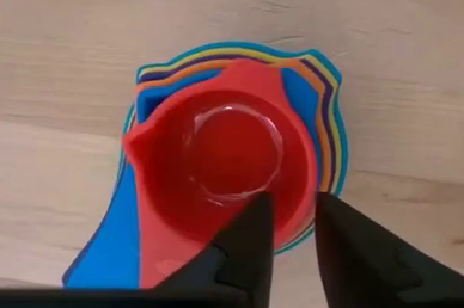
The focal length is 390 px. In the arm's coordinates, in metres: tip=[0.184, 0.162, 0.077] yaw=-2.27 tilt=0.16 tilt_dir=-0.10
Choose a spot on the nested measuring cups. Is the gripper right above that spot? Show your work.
Nested measuring cups: at (231, 170)
Where the gripper would land: (299, 180)
Gap right in the image ≈ -0.024 m
Gap up in the image ≈ 0.001 m
Image right, in the arm's axes = (cos(yaw), sin(yaw)) = (cos(-2.27), sin(-2.27)) = (-0.644, -0.765)
Image up, in the arm's axes = (-sin(yaw), cos(yaw)) = (0.765, -0.644)
Move = gap right · image right + gap up · image up = -0.024 · (-0.644, -0.765) + 0.001 · (0.765, -0.644) = (0.016, 0.018) m
Target = tip + move = (0.184, 0.162) + (0.016, 0.018) = (0.200, 0.180) m
Distance to move = √(0.016² + 0.018²) = 0.024 m
Lined up (within 0.02 m)? 0.024 ≥ 0.02, so no
